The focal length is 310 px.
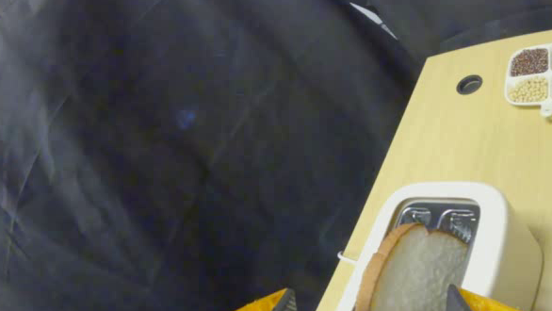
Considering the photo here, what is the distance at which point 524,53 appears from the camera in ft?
1.32

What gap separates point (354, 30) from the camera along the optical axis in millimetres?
758

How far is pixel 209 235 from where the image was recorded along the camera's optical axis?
74.2 cm

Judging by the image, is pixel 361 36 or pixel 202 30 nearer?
pixel 202 30

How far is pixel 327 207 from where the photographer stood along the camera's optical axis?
33.01 inches

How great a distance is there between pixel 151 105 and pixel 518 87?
2.403ft

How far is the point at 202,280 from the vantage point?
74.0 cm

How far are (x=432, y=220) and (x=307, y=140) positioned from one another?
1.952ft

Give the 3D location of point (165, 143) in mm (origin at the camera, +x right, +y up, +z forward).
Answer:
(-260, 34, 687)

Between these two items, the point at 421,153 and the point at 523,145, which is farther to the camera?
the point at 421,153

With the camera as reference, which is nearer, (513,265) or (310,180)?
(513,265)

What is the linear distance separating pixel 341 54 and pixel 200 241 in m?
0.65

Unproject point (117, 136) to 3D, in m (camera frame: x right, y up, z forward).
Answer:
(-0.372, 0.055, 0.643)

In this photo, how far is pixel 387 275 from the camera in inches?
6.54

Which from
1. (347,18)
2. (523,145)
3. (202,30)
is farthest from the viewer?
(347,18)

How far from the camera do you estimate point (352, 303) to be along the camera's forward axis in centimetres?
22.5

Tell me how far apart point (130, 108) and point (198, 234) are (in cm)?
37.3

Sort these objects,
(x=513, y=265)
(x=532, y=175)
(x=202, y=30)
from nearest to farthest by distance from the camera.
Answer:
1. (x=513, y=265)
2. (x=532, y=175)
3. (x=202, y=30)

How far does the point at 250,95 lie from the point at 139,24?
354mm

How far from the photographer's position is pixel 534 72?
1.181 feet

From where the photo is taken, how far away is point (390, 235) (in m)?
0.18

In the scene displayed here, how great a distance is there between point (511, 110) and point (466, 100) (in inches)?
4.28

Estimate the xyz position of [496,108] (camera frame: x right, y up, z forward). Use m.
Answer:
(0.356, 0.098, 0.411)
